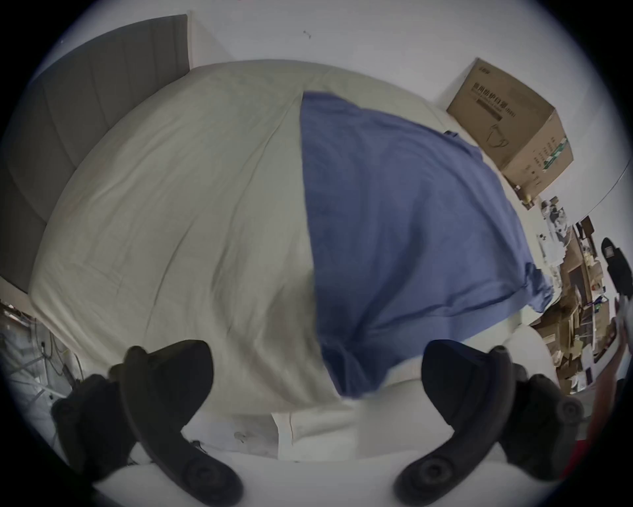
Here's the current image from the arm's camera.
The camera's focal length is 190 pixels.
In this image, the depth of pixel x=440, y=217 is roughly 23.0 cm.
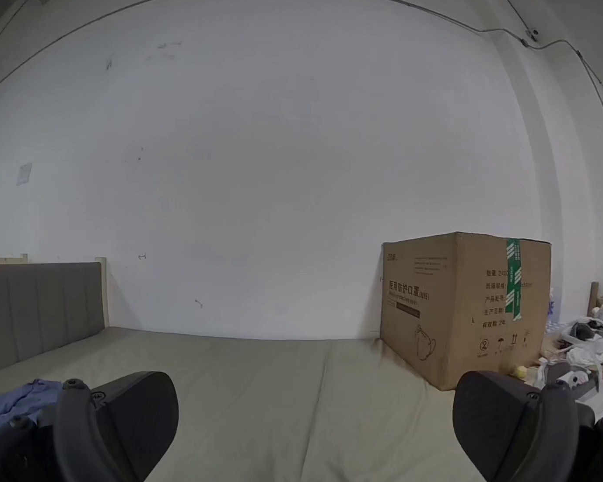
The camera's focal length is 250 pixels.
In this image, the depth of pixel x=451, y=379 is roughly 59.8 cm.
